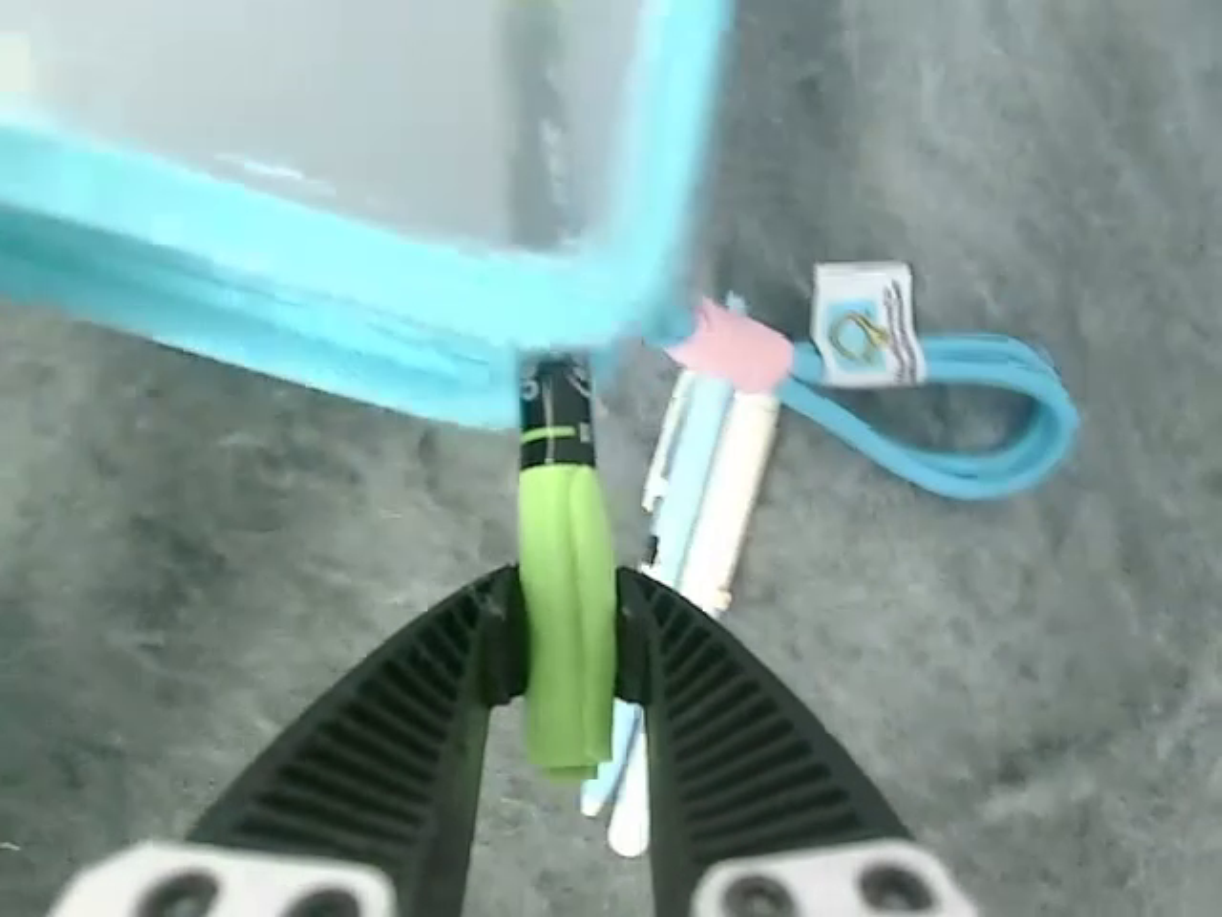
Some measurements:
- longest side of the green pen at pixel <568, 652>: 6.4 centimeters
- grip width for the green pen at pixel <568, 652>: 1.5 centimeters
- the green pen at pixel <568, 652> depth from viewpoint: 12.6 centimeters
